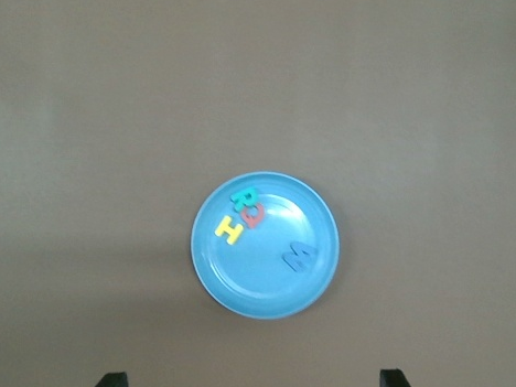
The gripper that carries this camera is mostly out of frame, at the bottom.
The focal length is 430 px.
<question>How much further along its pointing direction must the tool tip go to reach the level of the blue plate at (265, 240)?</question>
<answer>42.2 centimeters</answer>
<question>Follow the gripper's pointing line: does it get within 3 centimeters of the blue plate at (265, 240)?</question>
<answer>yes</answer>
